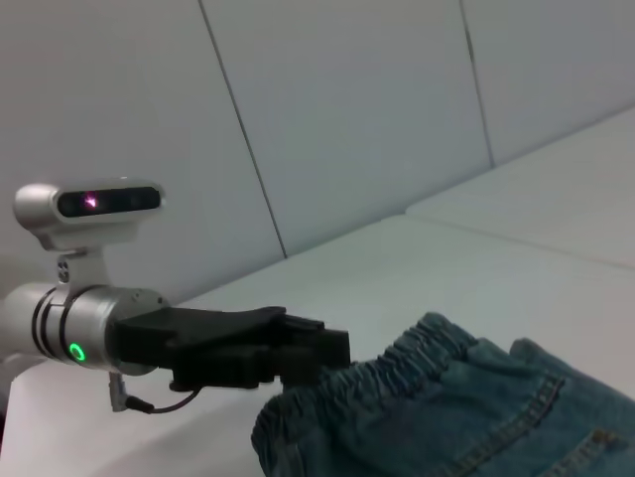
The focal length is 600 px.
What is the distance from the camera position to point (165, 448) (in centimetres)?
51.5

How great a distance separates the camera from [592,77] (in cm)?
103.7

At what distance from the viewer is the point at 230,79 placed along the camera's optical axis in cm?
81.8

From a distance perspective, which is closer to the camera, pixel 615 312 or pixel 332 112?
pixel 615 312

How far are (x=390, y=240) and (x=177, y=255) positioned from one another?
0.300m

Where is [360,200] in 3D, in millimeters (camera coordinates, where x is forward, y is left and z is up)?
(931, -58, 62)

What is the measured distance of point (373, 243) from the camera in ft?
2.760

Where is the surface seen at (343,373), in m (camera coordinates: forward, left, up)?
(0.418, -0.014, -0.092)

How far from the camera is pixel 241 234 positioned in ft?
2.863

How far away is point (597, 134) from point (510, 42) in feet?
0.718

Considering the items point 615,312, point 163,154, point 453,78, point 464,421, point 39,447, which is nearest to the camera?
point 464,421

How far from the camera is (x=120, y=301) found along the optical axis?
427 mm

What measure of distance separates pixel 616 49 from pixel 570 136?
167mm

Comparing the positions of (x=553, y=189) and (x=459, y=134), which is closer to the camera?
(x=553, y=189)

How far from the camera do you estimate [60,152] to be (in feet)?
2.488

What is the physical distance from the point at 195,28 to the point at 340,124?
0.241 metres

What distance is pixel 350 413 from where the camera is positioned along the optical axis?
16.12 inches

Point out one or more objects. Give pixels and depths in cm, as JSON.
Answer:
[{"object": "shorts", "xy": [477, 407], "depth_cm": 39.9}]
